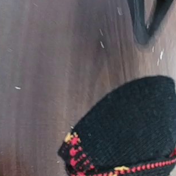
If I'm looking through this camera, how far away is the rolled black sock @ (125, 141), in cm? Around 6 cm.
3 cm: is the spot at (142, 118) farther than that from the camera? yes
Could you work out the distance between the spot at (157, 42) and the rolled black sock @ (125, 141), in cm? I get 25 cm.
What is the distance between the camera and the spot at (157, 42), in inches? 11 in.
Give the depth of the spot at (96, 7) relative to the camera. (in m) The depth is 0.31 m.
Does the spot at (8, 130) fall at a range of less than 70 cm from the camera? yes
